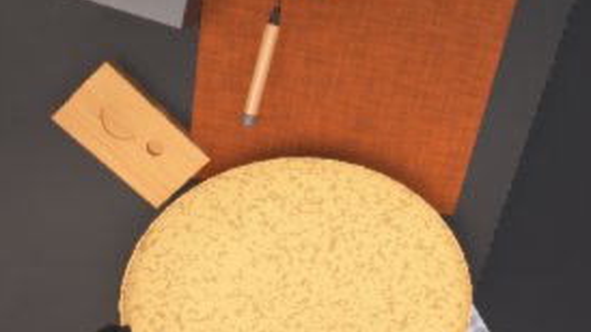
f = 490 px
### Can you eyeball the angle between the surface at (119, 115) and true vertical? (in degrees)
89

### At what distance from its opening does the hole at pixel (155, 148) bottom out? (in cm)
0.6

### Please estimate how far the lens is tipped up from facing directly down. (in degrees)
19

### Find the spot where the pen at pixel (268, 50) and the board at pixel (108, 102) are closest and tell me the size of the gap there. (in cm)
3.3

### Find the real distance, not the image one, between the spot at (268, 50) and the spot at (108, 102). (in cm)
11.1

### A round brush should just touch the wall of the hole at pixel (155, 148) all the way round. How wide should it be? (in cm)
1.2

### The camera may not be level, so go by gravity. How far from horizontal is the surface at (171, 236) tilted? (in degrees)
28

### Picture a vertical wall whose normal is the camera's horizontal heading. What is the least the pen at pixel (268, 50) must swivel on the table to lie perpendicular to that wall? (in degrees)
16

